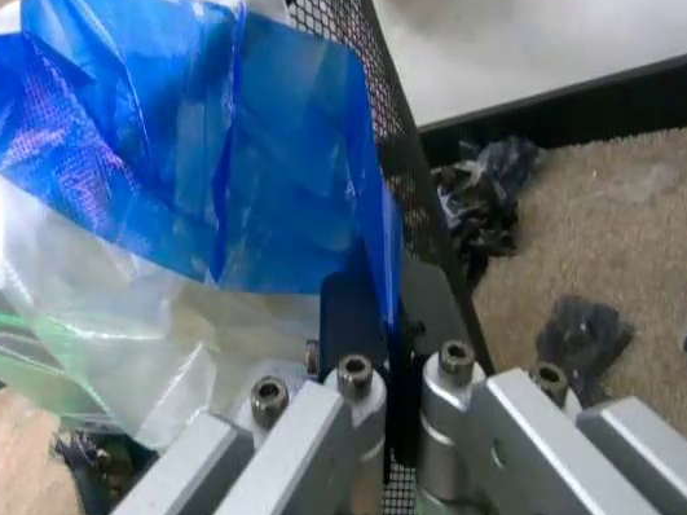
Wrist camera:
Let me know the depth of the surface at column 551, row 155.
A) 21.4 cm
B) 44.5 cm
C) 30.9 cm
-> B) 44.5 cm
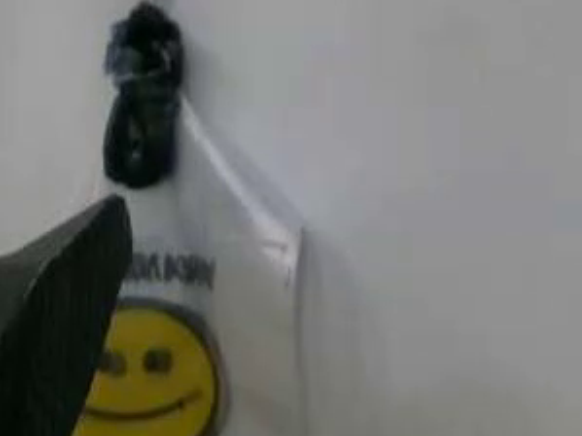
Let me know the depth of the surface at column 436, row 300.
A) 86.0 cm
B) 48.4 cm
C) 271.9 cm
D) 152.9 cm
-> B) 48.4 cm
